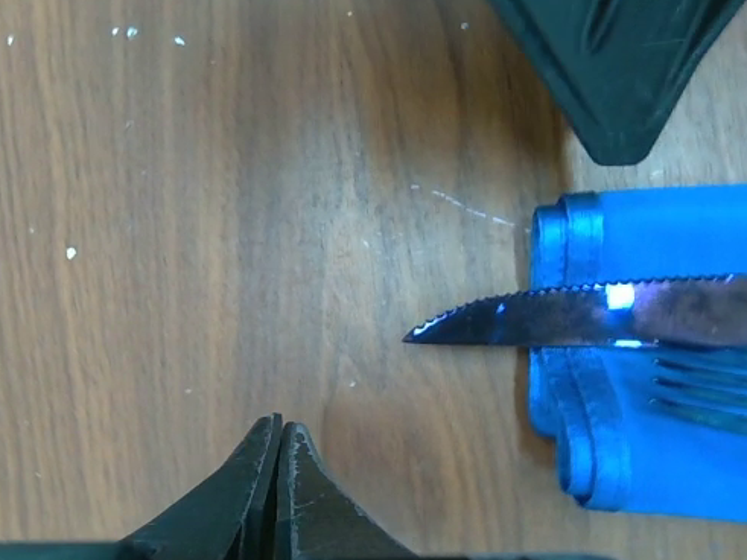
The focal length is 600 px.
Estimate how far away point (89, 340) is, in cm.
21.7
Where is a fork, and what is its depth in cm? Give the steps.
Pixel: (734, 390)
Opposite edges: (720, 430), (722, 351)
Size in pixels = √((722 − 720)² + (430 − 351)²) = 79 px
Real size ≈ 2.1 cm
Depth = focal length × real size ÷ size in pixels = 600 × 2.1 ÷ 79 = 15.9 cm
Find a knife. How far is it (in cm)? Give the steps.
Pixel: (726, 309)
Opposite edges: (597, 284), (598, 345)
Size in pixels = √((598 − 597)² + (345 − 284)²) = 61 px
Real size ≈ 1.6 cm
Depth = focal length × real size ÷ size in pixels = 600 × 1.6 ÷ 61 = 15.7 cm
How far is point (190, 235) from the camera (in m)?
0.208
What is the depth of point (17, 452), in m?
0.225
